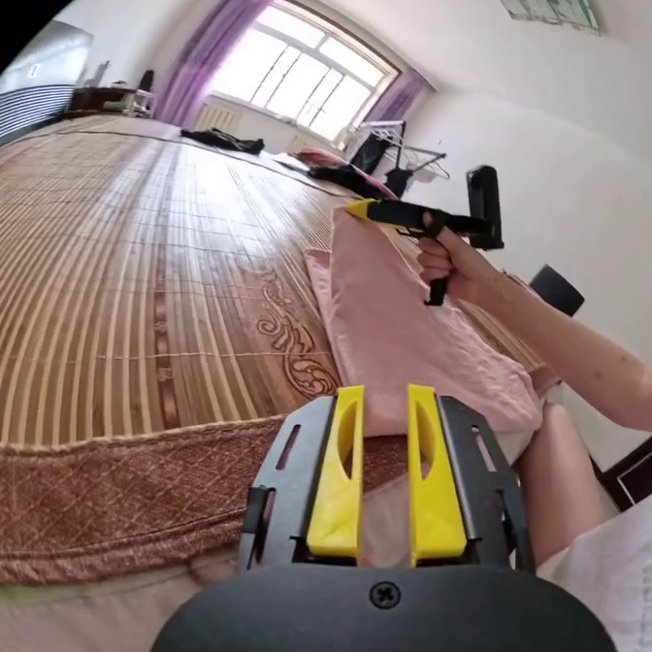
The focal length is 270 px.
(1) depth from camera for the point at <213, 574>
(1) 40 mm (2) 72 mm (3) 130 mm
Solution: (3)
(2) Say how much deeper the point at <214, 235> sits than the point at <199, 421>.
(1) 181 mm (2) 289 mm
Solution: (2)
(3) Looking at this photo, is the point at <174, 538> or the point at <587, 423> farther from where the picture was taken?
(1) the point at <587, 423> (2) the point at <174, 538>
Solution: (1)
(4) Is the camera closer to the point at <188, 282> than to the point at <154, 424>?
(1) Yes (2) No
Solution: (2)
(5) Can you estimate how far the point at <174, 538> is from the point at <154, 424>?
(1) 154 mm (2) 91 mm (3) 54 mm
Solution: (2)
